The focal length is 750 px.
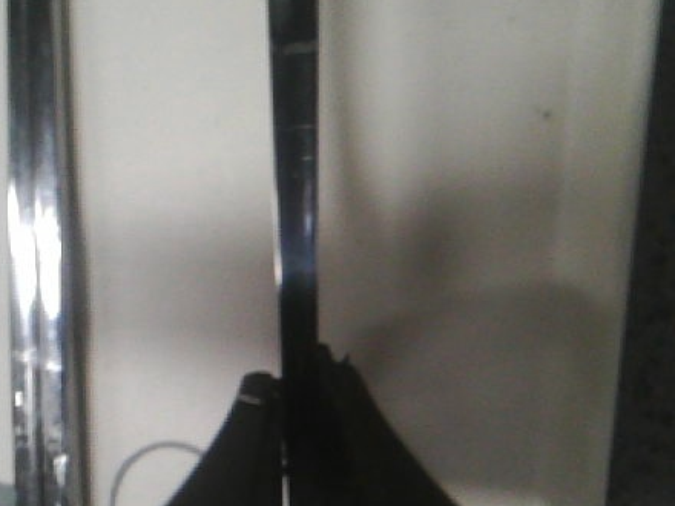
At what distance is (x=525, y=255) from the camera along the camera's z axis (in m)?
0.125

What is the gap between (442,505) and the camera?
7.8 centimetres

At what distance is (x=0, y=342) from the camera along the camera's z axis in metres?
0.143

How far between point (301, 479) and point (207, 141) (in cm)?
5.7

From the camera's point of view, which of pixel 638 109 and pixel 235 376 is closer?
pixel 638 109

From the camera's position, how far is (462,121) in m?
0.121

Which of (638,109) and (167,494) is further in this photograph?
(167,494)

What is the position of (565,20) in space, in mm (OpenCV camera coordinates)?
(34, -35, 115)

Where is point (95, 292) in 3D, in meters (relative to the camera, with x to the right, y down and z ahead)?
(-0.045, 0.007, 0.138)

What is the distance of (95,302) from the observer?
0.139m

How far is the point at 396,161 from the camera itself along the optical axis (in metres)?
0.124

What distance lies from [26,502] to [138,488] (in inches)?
0.94

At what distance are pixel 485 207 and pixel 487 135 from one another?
0.012 meters

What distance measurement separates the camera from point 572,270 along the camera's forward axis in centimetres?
12.3

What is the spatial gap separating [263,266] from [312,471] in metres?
0.036

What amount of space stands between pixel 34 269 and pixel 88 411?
2.9 cm

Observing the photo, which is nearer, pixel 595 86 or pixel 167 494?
pixel 595 86

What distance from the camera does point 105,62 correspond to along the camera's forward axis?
5.02 inches

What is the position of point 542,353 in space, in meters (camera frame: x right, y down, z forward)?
(0.034, 0.016, 0.128)

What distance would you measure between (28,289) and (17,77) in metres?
0.039

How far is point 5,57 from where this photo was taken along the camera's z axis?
130 mm
